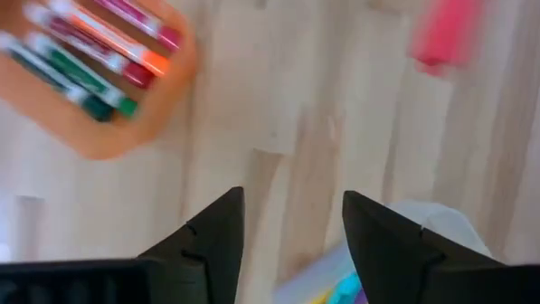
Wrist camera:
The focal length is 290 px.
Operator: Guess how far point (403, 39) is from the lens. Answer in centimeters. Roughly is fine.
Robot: 26
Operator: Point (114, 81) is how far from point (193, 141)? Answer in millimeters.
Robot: 89
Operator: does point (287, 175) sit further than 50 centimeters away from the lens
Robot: No
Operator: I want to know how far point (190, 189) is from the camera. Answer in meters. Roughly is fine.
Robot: 0.28
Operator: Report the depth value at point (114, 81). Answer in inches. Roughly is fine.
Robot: 11
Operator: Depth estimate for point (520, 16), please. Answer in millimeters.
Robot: 259
